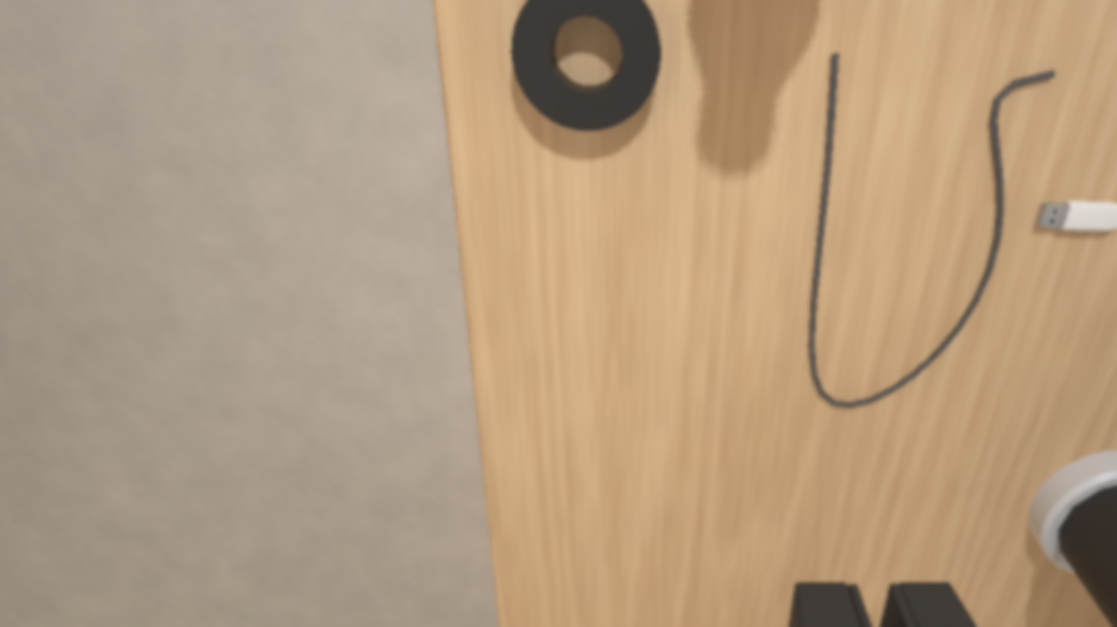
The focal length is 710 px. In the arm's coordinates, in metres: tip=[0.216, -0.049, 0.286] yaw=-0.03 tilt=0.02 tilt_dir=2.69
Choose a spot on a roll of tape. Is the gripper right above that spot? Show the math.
Roll of tape: at (546, 69)
Spot straight below the gripper: (717, 172)
Offset right in the picture ≈ -0.083 m
Offset up in the picture ≈ 0.053 m
Picture right, in the arm's axes = (cos(yaw), sin(yaw)) = (cos(-0.03), sin(-0.03)) = (1.000, -0.030)
Picture up, in the arm's axes = (-sin(yaw), cos(yaw)) = (0.030, 1.000)
Move = offset right * picture right + offset up * picture up = -0.083 * (1.000, -0.030) + 0.053 * (0.030, 1.000) = (-0.081, 0.055) m
Goal = tip + move = (0.216, -0.049) + (-0.081, 0.055) = (0.135, 0.006) m
Length of the move = sqrt((-0.081)^2 + 0.055^2) = 0.098 m
Lined up (within 0.02 m)? 0.098 >= 0.02, so no
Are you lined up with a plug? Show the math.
Plug: at (1081, 215)
Spot straight below the gripper: (717, 172)
Offset right in the picture ≈ 0.185 m
Offset up in the picture ≈ -0.019 m
Picture right, in the arm's axes = (cos(yaw), sin(yaw)) = (cos(-0.03), sin(-0.03)) = (1.000, -0.030)
Picture up, in the arm's axes = (-sin(yaw), cos(yaw)) = (0.030, 1.000)
Move = offset right * picture right + offset up * picture up = 0.185 * (1.000, -0.030) + (-0.019) * (0.030, 1.000) = (0.184, -0.025) m
Goal = tip + move = (0.216, -0.049) + (0.184, -0.025) = (0.400, -0.074) m
Length of the move = sqrt(0.184^2 + (-0.025)^2) = 0.186 m
Lined up (within 0.02 m)? 0.186 >= 0.02, so no
